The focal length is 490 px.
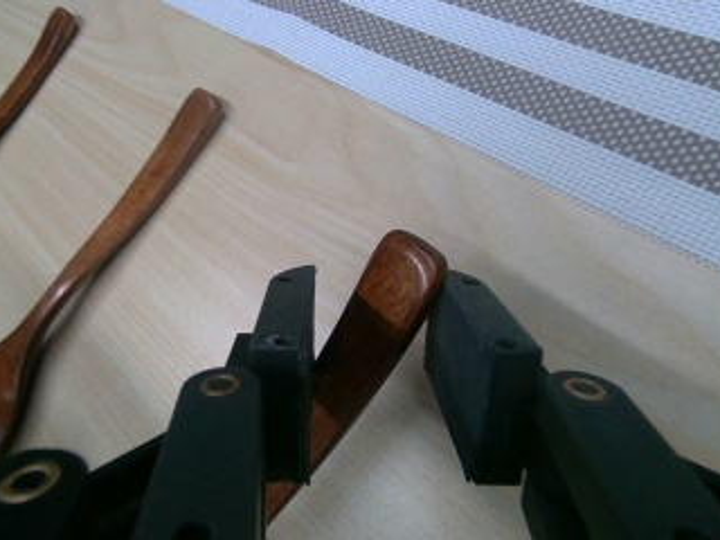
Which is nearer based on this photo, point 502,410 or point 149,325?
point 502,410

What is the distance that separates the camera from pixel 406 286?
9.1 cm

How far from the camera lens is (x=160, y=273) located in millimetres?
164

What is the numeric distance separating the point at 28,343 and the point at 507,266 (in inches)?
6.29

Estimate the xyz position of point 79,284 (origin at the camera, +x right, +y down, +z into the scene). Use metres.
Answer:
(-0.099, 0.005, 0.166)

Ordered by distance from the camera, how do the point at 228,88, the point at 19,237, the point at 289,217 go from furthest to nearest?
the point at 19,237 > the point at 228,88 > the point at 289,217

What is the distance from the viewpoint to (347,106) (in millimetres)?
155

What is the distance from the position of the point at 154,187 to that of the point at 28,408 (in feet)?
0.306

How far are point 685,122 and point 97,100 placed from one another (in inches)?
8.14

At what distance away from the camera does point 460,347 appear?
0.082 metres

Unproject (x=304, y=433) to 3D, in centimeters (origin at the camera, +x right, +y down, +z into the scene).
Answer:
(-0.9, 2.6, 7.6)

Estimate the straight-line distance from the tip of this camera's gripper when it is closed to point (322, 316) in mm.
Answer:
30

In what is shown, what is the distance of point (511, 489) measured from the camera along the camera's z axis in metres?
0.114

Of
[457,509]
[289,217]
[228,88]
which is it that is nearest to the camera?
[457,509]

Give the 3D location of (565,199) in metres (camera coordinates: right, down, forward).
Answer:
(0.051, -0.018, 0.126)

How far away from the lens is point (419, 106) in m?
0.146

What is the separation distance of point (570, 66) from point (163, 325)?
143 millimetres

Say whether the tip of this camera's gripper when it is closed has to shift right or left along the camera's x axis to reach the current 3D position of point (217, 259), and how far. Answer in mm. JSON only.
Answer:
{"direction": "left", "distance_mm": 47}

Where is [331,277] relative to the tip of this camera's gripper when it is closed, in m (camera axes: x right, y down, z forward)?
(-0.009, -0.004, 0.029)

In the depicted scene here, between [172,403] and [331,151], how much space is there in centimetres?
9.4

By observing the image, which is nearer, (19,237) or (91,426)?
(91,426)

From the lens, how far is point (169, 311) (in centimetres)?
15.9

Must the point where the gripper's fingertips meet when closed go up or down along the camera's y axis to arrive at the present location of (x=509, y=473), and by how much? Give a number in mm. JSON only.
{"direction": "down", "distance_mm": 25}

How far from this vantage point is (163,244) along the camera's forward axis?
0.167 m

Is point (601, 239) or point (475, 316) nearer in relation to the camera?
point (475, 316)

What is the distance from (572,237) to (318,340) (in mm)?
69

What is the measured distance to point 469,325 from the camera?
0.256 feet
